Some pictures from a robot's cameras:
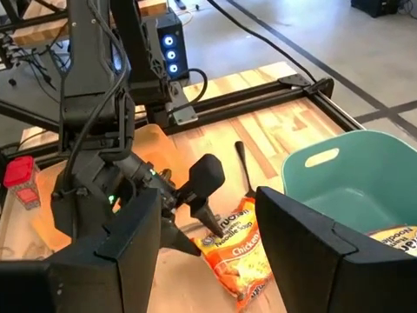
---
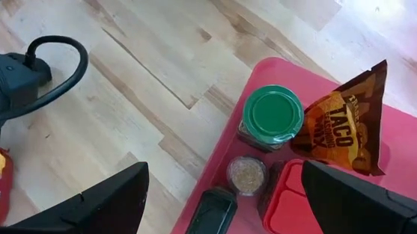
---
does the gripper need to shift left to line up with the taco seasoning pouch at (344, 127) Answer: no
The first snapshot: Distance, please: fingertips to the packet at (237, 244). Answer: 31.9 cm
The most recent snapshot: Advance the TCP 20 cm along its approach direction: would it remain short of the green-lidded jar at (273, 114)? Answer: no
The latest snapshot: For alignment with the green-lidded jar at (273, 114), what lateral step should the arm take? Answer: right by 3.8 cm
